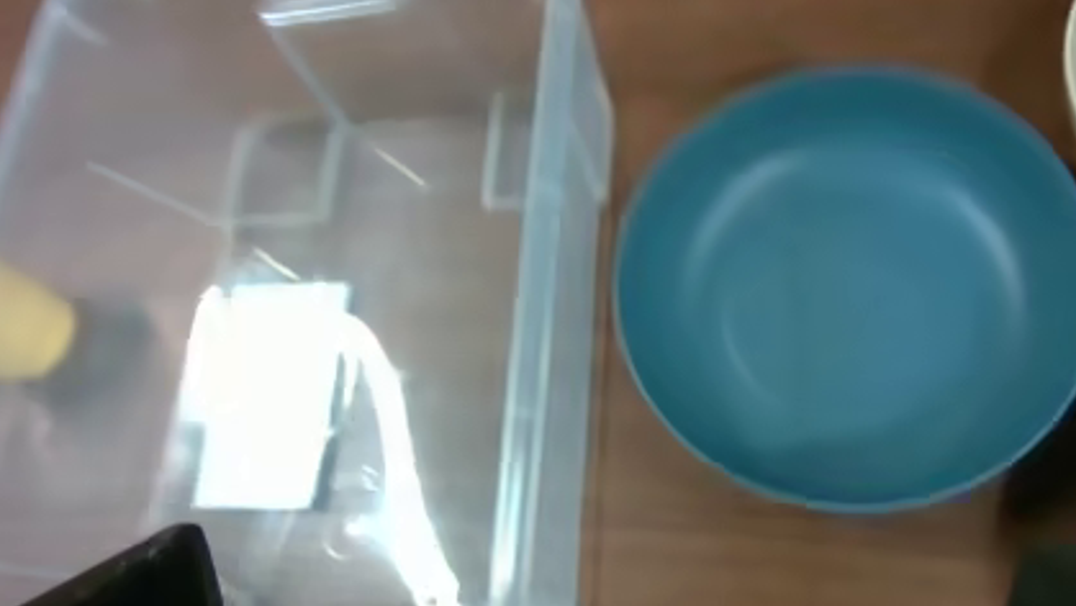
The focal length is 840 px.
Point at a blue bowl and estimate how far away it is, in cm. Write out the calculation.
Location: (861, 268)
Edge pixels: (860, 68), (860, 509)
Apparent span = 509 - 68 = 441 px
True span ≈ 19.8 cm
Depth = focal length × true span / apparent span = 840 × 19.8 / 441 = 37.7 cm
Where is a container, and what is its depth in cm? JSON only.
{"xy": [296, 173], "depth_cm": 48.8}
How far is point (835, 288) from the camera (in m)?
0.392
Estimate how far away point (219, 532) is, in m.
0.416
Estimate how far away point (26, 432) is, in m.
0.378
